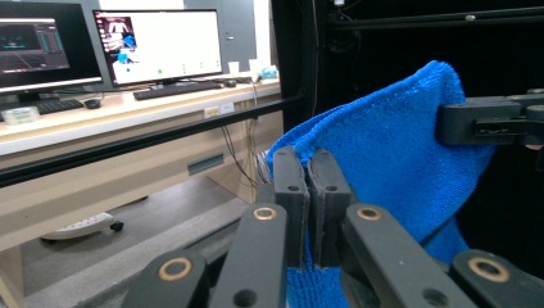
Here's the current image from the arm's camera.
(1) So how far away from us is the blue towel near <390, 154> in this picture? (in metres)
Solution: 0.166
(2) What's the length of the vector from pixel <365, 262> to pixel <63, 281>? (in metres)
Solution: 1.671
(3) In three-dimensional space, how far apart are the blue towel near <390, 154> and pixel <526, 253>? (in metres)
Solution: 1.273
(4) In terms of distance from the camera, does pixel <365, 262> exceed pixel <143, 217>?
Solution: no
